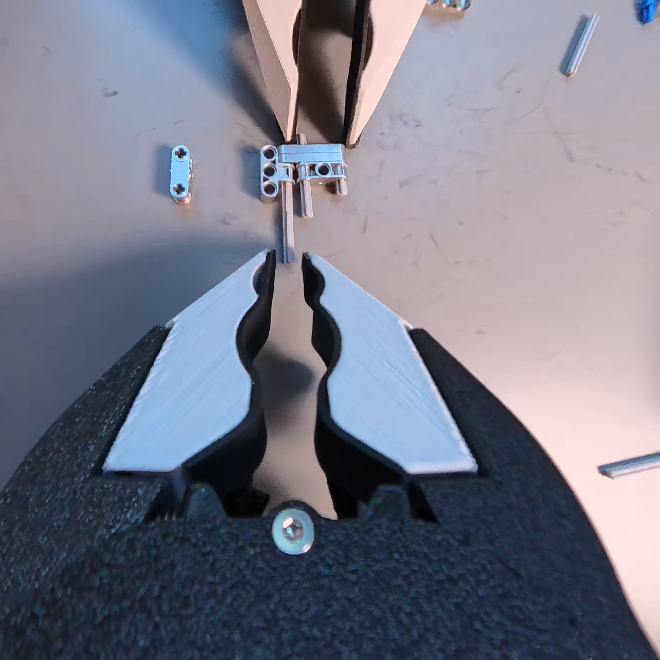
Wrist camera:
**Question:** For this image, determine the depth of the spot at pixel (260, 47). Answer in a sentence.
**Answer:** Measured from the camera, the spot at pixel (260, 47) is 5.1 in away.

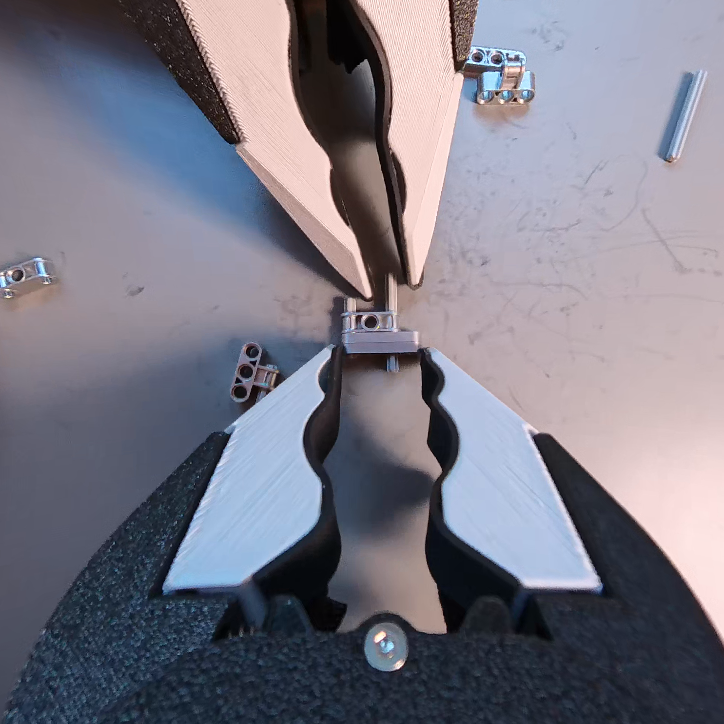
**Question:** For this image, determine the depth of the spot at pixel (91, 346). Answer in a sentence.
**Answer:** Measured from the camera, the spot at pixel (91, 346) is 6.6 in away.

